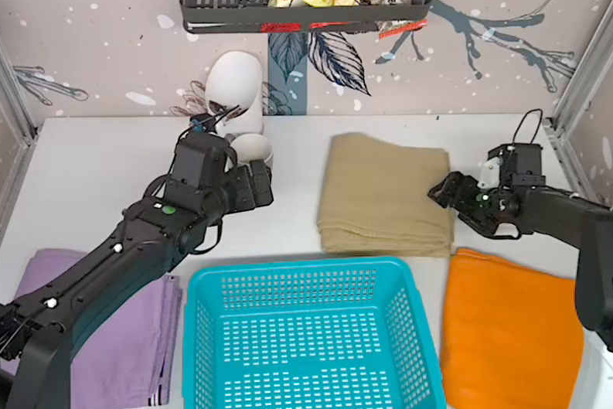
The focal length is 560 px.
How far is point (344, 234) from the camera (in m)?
1.02
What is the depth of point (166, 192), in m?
0.69
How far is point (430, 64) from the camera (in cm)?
119.4
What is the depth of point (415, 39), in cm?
115.7
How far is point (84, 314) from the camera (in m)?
0.50
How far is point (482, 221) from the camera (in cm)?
93.5
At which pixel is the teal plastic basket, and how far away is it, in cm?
(269, 359), 90.4 cm
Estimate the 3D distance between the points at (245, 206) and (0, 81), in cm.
66.8
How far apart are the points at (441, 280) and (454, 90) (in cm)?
45.5
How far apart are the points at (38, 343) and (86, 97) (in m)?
0.86
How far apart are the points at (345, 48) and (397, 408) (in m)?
0.69
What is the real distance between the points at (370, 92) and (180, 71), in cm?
41.8
